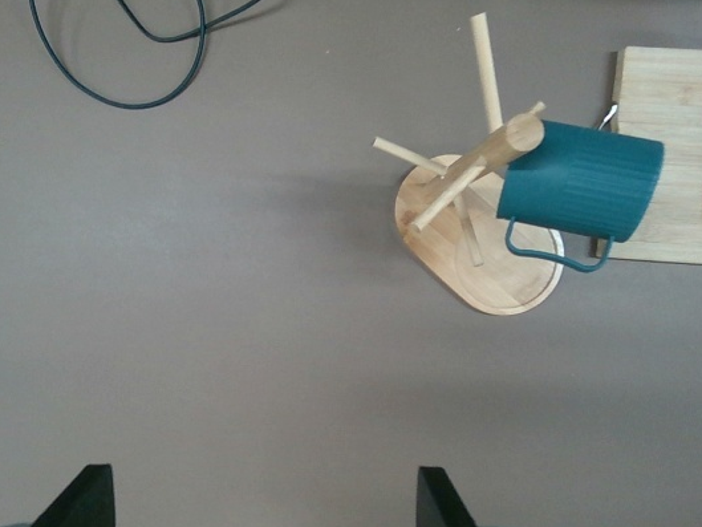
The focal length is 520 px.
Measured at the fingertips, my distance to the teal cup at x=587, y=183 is 328 millimetres.
